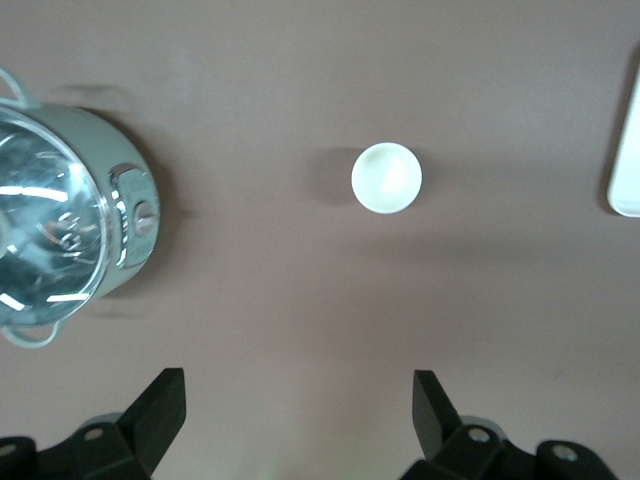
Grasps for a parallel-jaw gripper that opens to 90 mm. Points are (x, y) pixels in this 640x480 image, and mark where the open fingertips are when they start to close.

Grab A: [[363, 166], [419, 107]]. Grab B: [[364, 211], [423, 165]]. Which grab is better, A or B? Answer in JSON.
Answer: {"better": "B", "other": "finger_hits_object"}

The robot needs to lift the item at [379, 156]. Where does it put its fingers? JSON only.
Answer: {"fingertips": [[358, 204], [409, 146]]}

